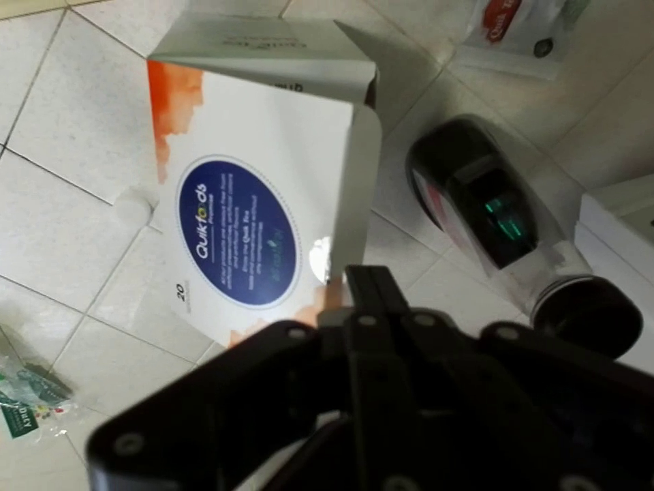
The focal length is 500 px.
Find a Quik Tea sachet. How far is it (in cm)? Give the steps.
Pixel: (517, 37)
Edge pixels: (467, 23), (567, 40)
Size in pixels = √((567 − 467)² + (40 − 23)²) = 101 px
Actual size ≈ 6.7 cm
Depth = focal length × actual size ÷ size in pixels = 500 × 6.7 ÷ 101 = 33.2 cm
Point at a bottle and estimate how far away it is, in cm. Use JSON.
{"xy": [504, 224], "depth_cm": 27.5}
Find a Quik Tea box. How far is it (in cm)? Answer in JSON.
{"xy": [261, 184], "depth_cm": 20.1}
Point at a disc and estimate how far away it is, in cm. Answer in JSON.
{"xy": [130, 209], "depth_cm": 38.0}
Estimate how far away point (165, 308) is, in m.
0.434
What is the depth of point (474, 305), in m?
0.448
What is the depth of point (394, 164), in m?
0.371
